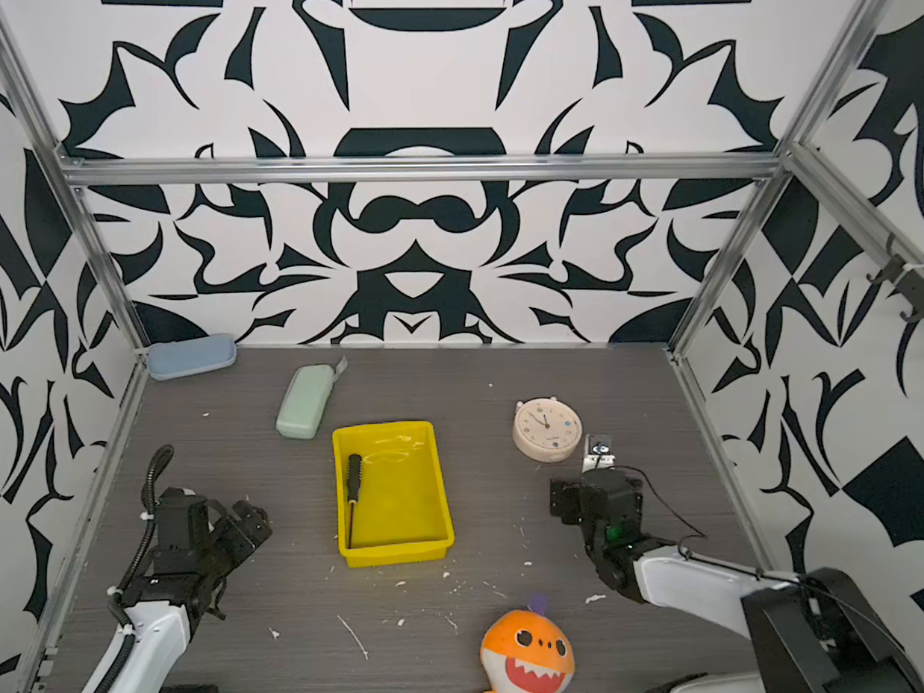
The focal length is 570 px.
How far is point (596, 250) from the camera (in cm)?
110.9
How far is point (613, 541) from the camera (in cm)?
72.2
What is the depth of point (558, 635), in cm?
76.8
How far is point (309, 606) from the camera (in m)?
0.890
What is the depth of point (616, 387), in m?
1.199
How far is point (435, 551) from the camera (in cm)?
87.3
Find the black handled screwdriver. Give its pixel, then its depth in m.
(355, 459), 1.026 m
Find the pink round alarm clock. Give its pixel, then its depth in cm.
(545, 428), 107.0 cm
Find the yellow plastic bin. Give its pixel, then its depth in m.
(391, 493), 1.016 m
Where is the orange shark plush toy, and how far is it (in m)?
(525, 651), 0.756 m
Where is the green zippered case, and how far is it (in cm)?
(303, 408), 108.5 cm
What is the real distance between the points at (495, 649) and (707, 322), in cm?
84.4
